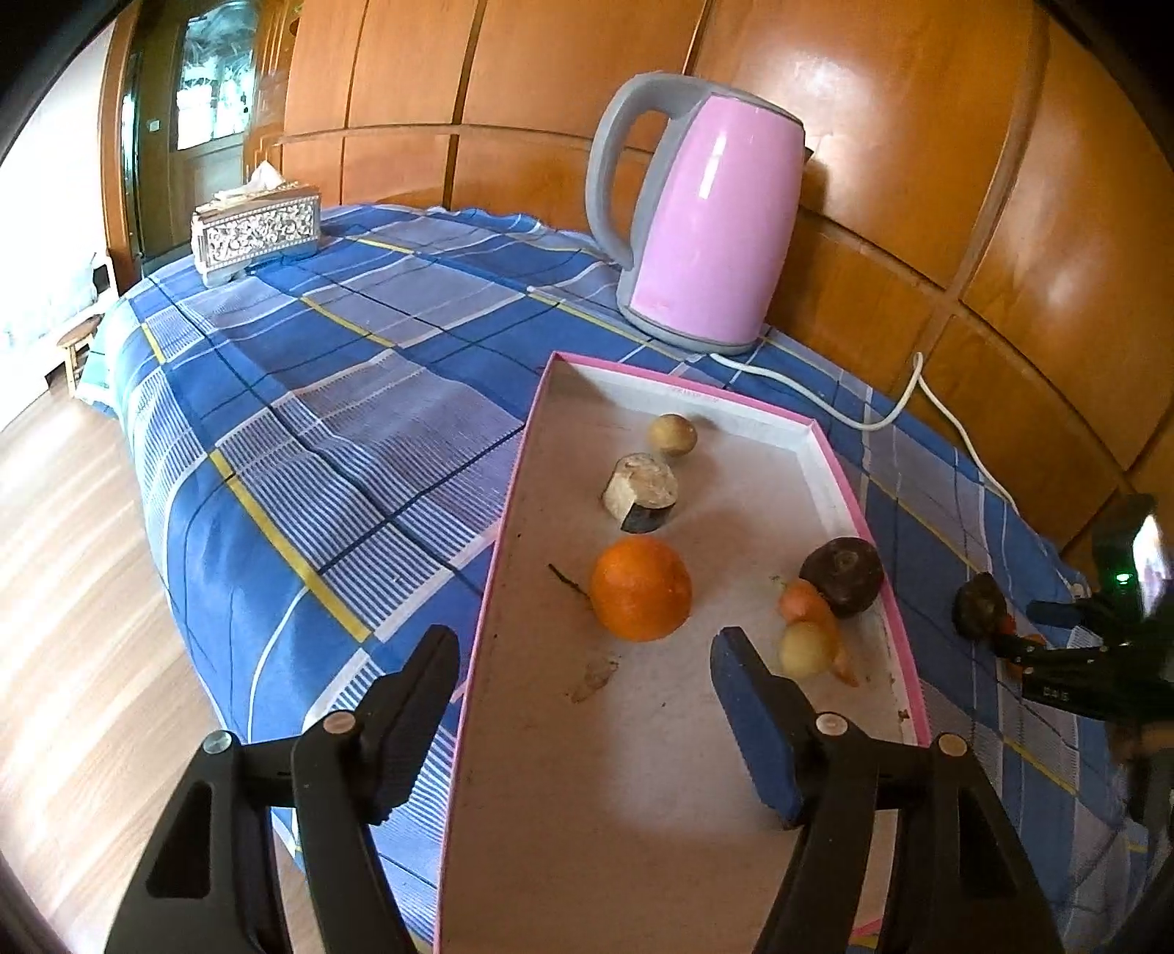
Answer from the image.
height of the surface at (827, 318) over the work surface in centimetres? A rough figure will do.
4
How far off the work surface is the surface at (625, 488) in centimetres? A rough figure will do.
2
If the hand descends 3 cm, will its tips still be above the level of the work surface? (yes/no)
yes
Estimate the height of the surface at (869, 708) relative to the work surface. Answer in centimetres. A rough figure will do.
0
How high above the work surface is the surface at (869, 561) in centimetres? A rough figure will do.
3
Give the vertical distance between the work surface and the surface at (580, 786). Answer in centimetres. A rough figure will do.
0
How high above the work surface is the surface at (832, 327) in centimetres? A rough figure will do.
3
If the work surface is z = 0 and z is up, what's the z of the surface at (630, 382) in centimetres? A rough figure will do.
2
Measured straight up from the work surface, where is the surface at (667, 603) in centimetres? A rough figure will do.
3
